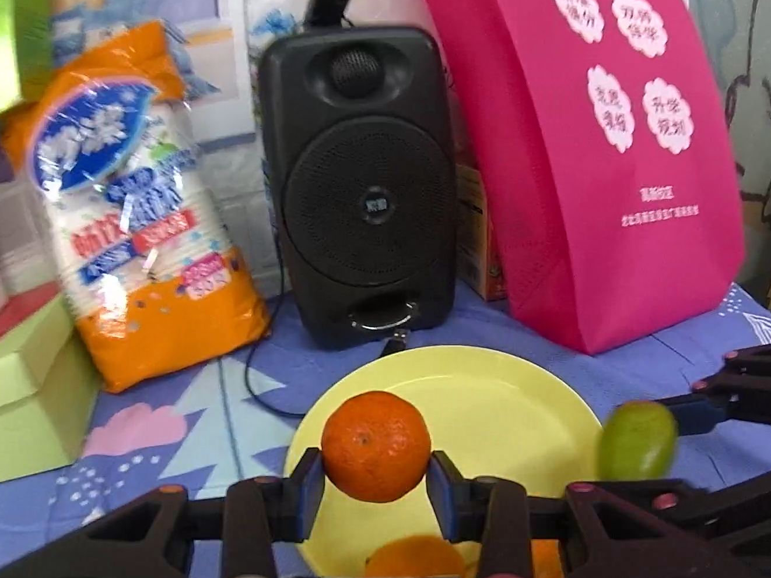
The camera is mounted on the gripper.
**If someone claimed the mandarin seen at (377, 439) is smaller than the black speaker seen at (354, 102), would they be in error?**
no

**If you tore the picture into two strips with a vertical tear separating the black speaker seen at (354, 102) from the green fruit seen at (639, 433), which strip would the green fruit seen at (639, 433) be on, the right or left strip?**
right

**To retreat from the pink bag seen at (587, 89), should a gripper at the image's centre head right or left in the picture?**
left

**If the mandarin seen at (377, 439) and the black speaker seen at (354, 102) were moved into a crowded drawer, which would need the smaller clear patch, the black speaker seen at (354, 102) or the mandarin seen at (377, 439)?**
the mandarin

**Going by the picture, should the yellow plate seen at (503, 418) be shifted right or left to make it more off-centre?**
right

